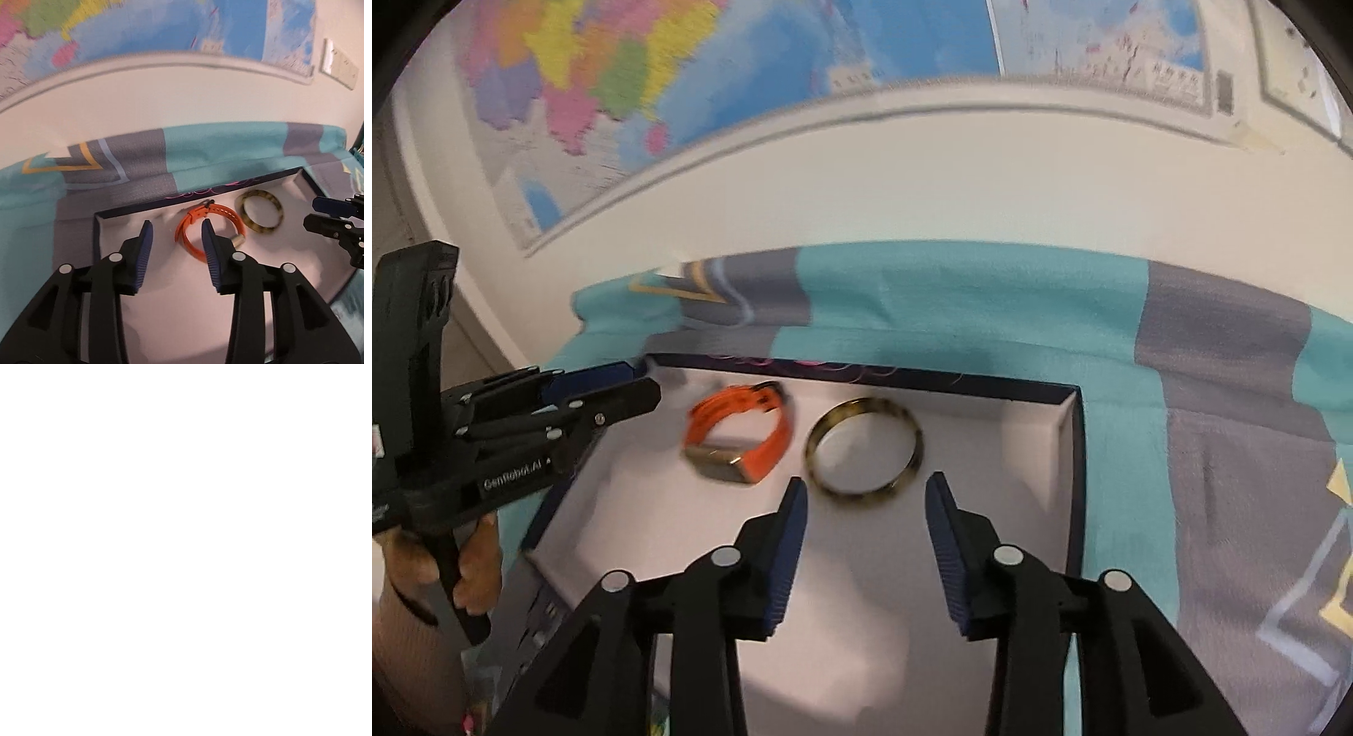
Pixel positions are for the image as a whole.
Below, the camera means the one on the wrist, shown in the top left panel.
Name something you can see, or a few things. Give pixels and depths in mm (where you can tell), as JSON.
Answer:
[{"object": "tortoiseshell bangle", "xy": [260, 210]}, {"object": "large map", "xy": [119, 28]}, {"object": "orange strap watch", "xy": [199, 213], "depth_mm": 186}]

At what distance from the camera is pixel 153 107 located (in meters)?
0.22

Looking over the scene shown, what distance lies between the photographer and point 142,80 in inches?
7.42

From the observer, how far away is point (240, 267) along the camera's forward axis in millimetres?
72

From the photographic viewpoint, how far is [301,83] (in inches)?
9.52

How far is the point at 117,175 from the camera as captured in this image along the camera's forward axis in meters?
0.25

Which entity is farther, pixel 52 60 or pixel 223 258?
pixel 52 60

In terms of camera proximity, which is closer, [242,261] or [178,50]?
[242,261]

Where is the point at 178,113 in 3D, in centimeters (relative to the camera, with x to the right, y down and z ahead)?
(-0.5, -10.0, 23.9)

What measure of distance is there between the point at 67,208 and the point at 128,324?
0.16m

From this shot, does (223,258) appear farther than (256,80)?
No

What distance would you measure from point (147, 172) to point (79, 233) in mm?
137

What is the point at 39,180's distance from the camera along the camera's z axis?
207mm

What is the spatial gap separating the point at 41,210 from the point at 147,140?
19.2cm

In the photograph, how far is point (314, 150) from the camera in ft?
1.15

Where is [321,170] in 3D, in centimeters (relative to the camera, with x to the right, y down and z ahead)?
(28.2, -2.3, 26.3)

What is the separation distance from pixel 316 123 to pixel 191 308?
486 mm

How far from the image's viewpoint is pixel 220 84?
22.0 cm
